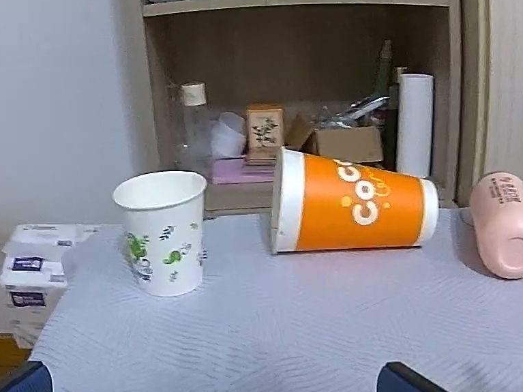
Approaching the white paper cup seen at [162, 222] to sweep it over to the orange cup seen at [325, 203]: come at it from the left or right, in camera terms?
left
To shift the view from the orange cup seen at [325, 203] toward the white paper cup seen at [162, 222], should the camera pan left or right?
left
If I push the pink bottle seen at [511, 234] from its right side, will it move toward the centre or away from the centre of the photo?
toward the centre
